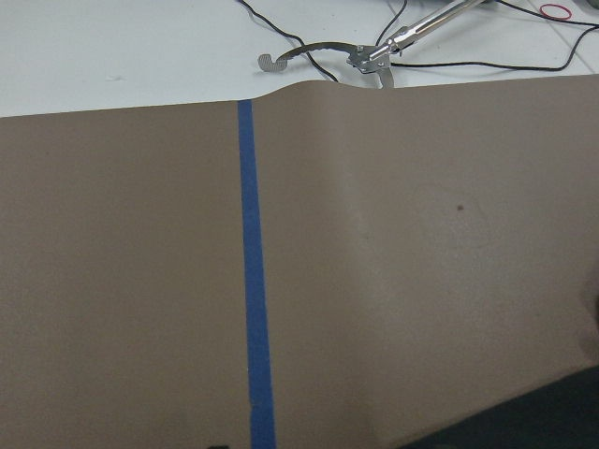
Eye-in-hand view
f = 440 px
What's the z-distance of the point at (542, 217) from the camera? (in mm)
249 millimetres
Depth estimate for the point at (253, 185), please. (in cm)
26.4 centimetres
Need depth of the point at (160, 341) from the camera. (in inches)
8.1 inches
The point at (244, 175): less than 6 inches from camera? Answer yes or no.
no
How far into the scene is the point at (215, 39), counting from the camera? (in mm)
559 millimetres
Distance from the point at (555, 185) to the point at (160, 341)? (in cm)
24.1 centimetres
